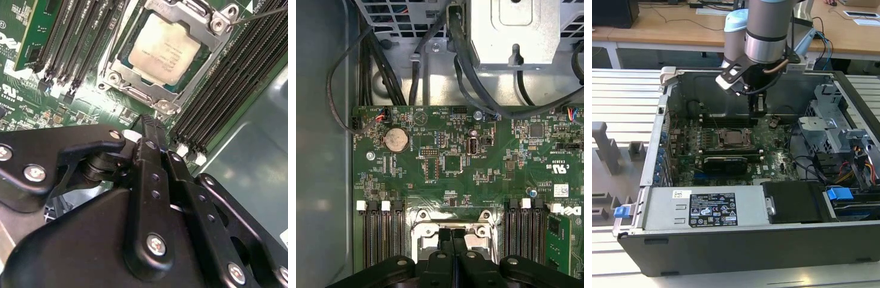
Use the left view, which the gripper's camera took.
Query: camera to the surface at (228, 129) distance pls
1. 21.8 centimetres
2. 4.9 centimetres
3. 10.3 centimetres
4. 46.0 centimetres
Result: 1
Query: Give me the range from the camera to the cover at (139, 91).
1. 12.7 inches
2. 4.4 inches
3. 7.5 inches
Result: 3
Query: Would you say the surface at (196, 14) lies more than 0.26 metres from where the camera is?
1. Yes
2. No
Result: 2
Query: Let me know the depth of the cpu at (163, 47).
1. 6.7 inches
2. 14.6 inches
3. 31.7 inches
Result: 1
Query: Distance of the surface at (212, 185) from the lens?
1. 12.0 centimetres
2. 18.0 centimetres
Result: 1
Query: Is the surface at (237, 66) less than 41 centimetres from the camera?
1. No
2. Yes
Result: 2
